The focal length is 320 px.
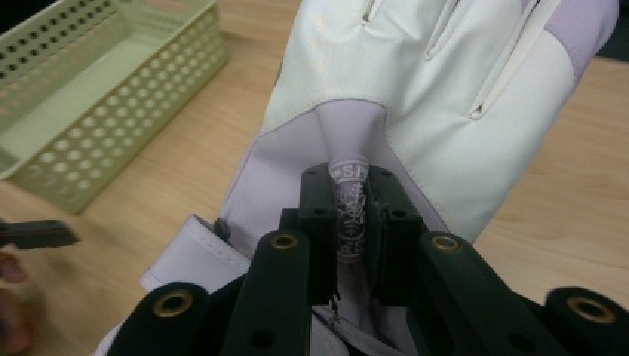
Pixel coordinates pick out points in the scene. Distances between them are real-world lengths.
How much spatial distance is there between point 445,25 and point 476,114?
1.37 inches

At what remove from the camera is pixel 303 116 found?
113 millimetres

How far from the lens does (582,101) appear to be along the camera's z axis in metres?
0.342

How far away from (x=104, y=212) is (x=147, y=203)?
44 mm

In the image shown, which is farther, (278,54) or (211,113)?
(278,54)

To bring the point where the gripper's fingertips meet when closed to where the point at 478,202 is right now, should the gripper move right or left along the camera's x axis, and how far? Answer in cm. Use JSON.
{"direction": "right", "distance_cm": 5.3}

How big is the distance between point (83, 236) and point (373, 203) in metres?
0.332

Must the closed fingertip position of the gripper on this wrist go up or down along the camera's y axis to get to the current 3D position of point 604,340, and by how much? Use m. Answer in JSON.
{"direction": "down", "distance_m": 0.018}

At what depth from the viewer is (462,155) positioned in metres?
0.119

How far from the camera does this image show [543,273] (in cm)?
25.1

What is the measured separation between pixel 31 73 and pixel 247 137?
0.992 ft

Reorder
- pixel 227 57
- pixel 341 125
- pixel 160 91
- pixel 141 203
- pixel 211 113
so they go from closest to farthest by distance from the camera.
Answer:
pixel 341 125 → pixel 141 203 → pixel 160 91 → pixel 211 113 → pixel 227 57

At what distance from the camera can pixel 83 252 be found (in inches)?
11.81

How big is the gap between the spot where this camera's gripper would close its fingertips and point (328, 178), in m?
0.017

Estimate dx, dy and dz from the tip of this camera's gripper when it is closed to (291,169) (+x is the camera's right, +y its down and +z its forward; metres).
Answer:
(-0.017, -0.009, 0.010)

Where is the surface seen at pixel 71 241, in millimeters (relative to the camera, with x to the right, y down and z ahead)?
(-181, 48, 240)

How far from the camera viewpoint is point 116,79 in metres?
0.442

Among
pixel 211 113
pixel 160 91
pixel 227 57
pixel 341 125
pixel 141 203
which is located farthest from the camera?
pixel 227 57

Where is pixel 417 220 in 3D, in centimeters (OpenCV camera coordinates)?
(2.4, 1.0, 7.4)

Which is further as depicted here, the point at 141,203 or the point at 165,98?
the point at 165,98

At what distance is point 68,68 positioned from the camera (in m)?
0.442

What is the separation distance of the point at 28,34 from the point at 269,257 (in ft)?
1.670

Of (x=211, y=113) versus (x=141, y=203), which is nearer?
(x=141, y=203)

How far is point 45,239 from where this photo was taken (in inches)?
9.12

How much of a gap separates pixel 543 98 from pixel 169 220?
304 millimetres

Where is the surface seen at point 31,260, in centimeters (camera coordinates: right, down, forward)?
(-26.5, 7.8, 30.1)

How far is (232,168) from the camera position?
33.9cm
